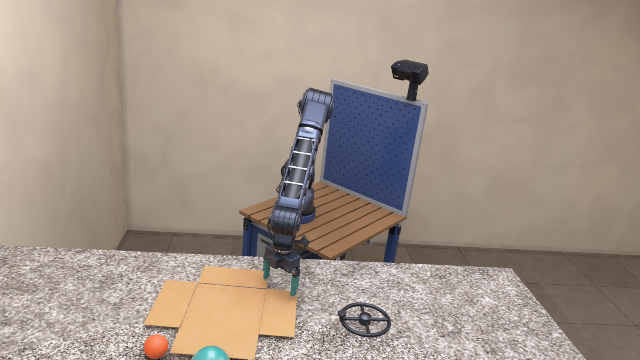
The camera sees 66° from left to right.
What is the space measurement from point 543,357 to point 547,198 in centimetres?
278.0

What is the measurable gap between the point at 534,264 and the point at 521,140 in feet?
3.259

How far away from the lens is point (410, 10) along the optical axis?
3272 millimetres

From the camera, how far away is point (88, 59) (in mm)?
2682

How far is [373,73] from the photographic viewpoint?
3.412 meters

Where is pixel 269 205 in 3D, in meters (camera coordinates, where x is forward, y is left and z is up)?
(2.405, 0.248, -0.125)

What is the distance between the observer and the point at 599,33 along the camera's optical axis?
3.443m

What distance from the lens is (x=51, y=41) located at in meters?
2.213

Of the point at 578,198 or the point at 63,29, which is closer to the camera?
the point at 63,29

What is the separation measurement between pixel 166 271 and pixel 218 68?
1.997 meters

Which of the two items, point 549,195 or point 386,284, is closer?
point 386,284

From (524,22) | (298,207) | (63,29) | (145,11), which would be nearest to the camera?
(298,207)

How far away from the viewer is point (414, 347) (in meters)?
1.402

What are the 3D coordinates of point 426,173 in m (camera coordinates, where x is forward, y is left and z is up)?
(3.739, -0.812, 0.050)

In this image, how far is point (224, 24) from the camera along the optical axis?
3.204 m

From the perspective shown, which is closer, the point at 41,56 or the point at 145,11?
the point at 41,56

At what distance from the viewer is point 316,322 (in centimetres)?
145.9

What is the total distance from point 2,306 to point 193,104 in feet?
7.181

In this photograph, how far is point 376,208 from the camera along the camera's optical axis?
98.62 inches

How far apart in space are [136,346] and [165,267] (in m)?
0.382

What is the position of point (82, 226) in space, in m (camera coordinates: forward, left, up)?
(2.755, 1.334, -0.261)

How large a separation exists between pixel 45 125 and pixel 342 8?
193.5 cm

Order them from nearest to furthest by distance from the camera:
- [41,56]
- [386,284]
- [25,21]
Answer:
1. [386,284]
2. [25,21]
3. [41,56]
